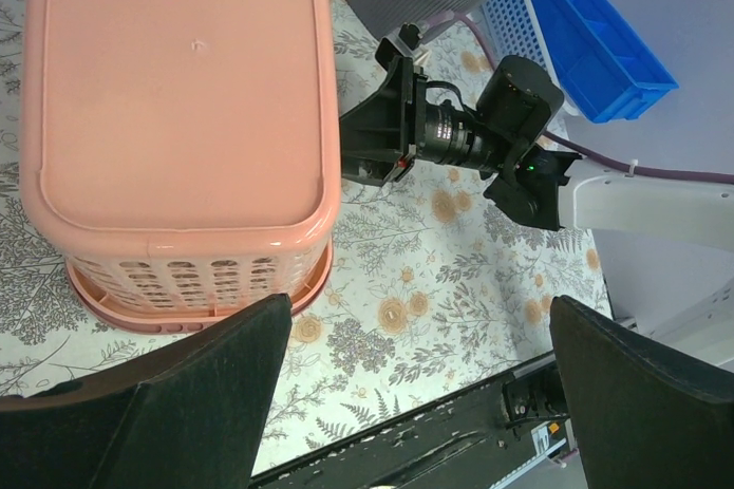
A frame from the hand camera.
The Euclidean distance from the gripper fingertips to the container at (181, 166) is 6.2 inches.
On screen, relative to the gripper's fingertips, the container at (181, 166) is higher.
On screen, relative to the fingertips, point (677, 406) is lower.
